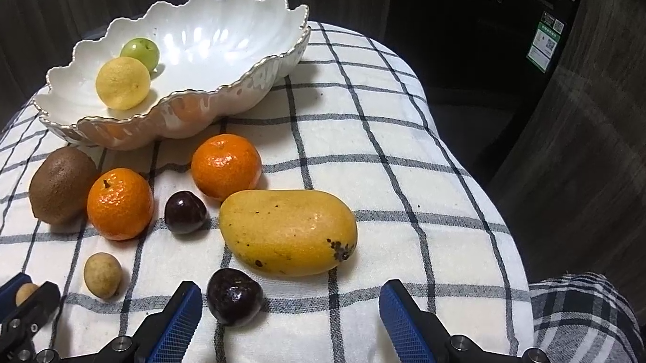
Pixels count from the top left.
Q: If the true camera distance of the smooth yellow mango were mistakenly recorded as the distance of the dimpled lemon, would the recorded value for the dimpled lemon be too low or too high?
A: too low
Q: Suppose you list the objects from nearest to farthest relative to the camera. Is the smooth yellow mango listed earlier than the dimpled lemon?
A: yes
Q: To drag the dimpled lemon away from the smooth yellow mango, should I pull it rightward in the picture?
A: no
Q: If the dark plum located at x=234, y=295 is nudged a bit to the left in the camera view, does the horizontal gap between it and the dimpled lemon shrink?
A: yes
